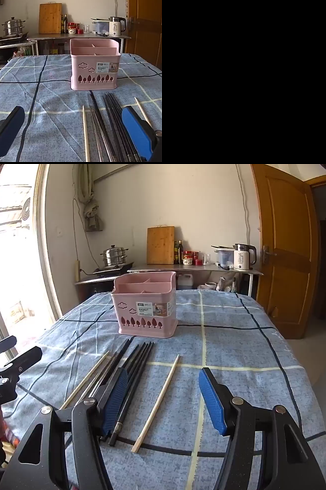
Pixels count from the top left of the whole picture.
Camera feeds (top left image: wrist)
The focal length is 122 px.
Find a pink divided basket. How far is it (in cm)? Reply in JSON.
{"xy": [94, 73], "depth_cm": 35.2}
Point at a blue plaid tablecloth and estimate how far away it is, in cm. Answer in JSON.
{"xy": [45, 94], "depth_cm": 34.2}
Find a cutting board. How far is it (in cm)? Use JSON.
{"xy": [50, 18], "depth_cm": 153.0}
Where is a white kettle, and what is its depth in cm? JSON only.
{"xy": [116, 26], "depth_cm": 126.8}
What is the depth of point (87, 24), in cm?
165.8
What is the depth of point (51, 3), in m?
1.47
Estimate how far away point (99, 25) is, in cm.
147.9
